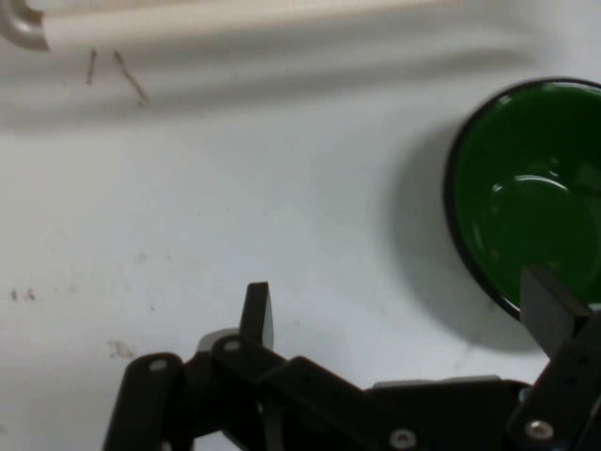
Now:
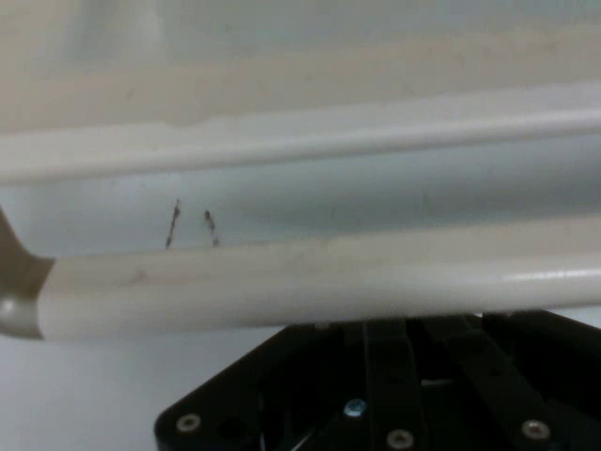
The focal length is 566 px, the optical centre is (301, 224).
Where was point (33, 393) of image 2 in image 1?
[10, 168]
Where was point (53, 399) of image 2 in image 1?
[25, 171]
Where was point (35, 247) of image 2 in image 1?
out of view
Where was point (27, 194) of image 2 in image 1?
out of view
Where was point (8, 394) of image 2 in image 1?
out of view
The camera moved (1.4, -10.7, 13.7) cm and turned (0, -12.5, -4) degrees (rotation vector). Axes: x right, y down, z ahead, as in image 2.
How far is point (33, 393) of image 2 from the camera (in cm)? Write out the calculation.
In image 1: (10, 168)
Lens distortion: small
With the camera's turn undone = (10, 168) rotated by (0, 12.5, 4) degrees = (156, 158)
Shift in y = 158 − 393 = -235 px
Pixels from centre = 158 − 224 = -66 px
Depth = (focal length × move down − pixels from centre × move ahead) / shift = (566 × (-10.7) − (-66) × 13.7) / (-235) = (-6056.2 − (-904.2)) / (-235) = -5152 / (-235) = 21.9 cm
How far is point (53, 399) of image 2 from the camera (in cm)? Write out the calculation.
In image 1: (25, 171)
Lens distortion: small
With the camera's turn undone = (25, 171) rotated by (0, 12.5, 4) degrees = (169, 161)
Shift in y = 161 − 399 = -238 px
Pixels from centre = 161 − 224 = -63 px
Depth = (focal length × move down − pixels from centre × move ahead) / shift = (566 × (-10.7) − (-63) × 13.7) / (-238) = (-6056.2 − (-863.1)) / (-238) = -5193.1 / (-238) = 21.8 cm
